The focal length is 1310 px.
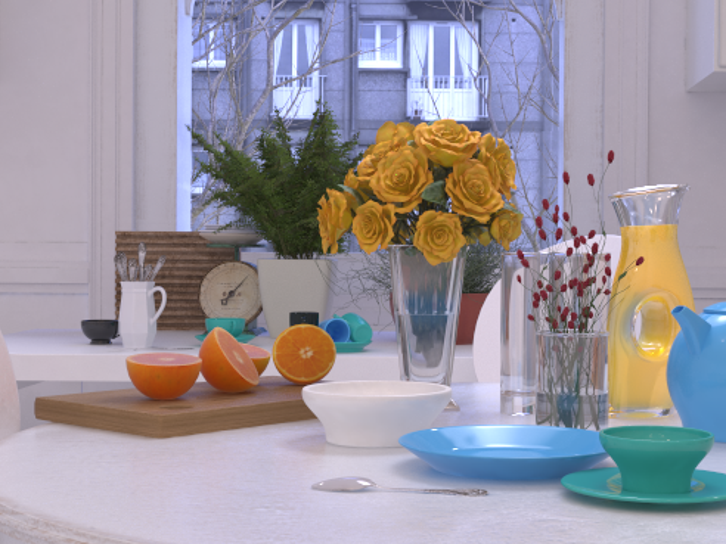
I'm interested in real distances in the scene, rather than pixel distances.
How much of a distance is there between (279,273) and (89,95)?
94cm

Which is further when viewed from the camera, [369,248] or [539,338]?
[369,248]

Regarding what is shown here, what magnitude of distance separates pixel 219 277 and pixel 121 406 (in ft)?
5.38

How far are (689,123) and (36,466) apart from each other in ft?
8.37

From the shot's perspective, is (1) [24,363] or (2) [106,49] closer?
(1) [24,363]

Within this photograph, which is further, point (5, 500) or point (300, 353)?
point (300, 353)

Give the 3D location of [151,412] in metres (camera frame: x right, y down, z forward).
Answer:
(-0.21, 0.14, 1.33)

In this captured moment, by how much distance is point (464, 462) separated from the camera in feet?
3.45

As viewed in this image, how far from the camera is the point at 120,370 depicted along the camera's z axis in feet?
8.04

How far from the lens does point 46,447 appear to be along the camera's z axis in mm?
1252

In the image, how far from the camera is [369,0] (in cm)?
676

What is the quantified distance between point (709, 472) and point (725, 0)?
2158mm

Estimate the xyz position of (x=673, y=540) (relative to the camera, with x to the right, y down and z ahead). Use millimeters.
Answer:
(202, 175, 840)

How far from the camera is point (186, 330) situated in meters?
3.14

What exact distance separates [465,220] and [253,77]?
17.5ft

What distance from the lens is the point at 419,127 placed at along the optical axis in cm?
146

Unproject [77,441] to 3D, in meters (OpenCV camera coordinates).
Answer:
(-0.27, 0.16, 1.29)

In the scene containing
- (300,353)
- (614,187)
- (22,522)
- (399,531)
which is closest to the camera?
(399,531)

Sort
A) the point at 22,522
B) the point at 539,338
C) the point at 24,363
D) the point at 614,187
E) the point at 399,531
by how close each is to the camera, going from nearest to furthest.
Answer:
the point at 399,531 → the point at 22,522 → the point at 539,338 → the point at 24,363 → the point at 614,187

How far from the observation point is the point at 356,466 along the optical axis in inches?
44.7

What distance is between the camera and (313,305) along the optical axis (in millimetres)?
2858

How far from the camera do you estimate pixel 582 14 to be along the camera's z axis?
11.2 feet

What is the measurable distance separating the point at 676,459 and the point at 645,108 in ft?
8.24
